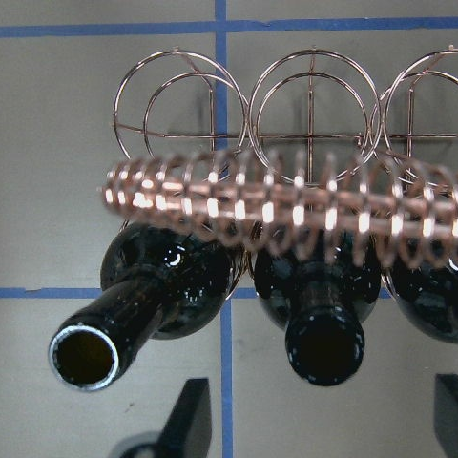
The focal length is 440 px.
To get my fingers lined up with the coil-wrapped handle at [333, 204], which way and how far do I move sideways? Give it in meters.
right by 0.006 m
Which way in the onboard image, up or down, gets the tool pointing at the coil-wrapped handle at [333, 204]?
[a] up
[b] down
a
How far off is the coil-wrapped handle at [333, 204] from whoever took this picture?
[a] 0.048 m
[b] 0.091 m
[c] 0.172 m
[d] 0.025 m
c
